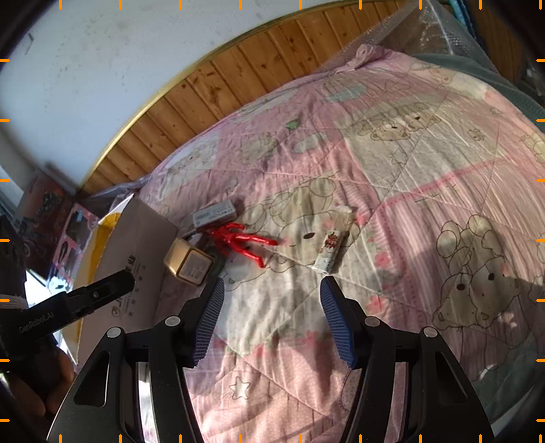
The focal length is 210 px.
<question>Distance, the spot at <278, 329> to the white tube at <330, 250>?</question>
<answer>~9.7 centimetres</answer>
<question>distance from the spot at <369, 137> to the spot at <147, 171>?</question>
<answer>Approximately 78.2 centimetres.</answer>
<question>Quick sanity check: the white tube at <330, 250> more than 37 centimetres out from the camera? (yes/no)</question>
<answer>no</answer>
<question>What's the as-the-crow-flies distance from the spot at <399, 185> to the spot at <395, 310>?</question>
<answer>I'd say 14.8 centimetres.</answer>
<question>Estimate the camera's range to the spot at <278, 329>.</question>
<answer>The depth is 19.6 centimetres.</answer>
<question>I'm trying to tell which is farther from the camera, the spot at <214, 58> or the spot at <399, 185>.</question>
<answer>the spot at <214, 58></answer>
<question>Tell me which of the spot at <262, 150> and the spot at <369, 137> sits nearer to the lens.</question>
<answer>the spot at <369, 137></answer>
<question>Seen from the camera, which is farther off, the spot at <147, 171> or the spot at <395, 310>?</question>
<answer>The spot at <147, 171> is deeper.</answer>
